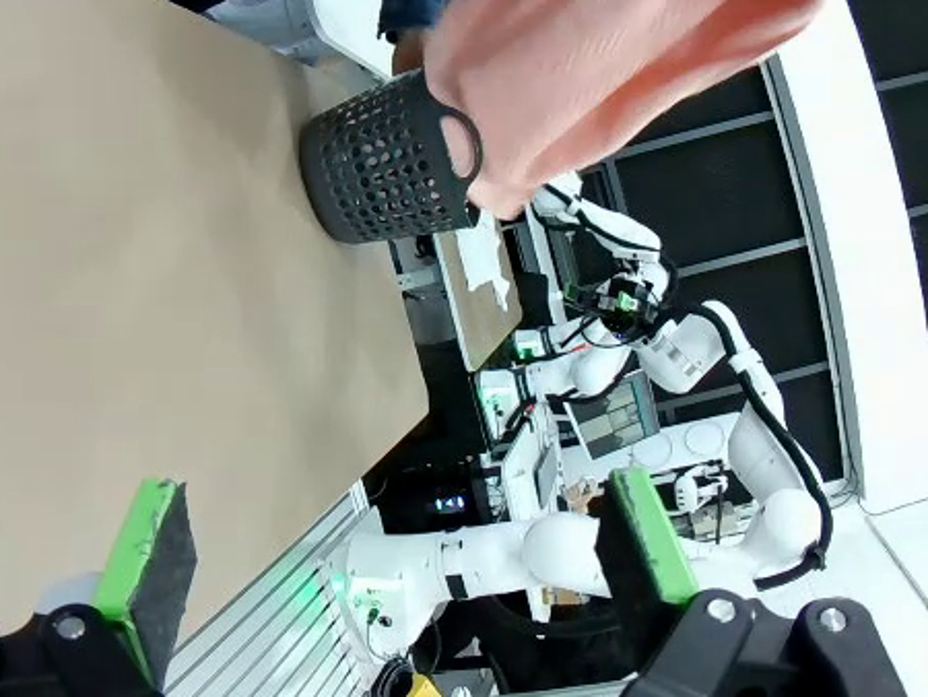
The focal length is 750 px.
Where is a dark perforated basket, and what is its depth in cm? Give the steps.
Pixel: (382, 180)
Opposite edges: (379, 89), (404, 235)
Apparent size = √((404 − 379)² + (235 − 89)²) = 148 px
True size ≈ 20.1 cm
Distance = focal length × true size ÷ apparent size = 750 × 20.1 ÷ 148 = 101.9 cm
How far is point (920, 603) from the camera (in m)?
2.61
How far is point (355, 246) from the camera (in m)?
1.13
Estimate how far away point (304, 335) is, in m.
0.89
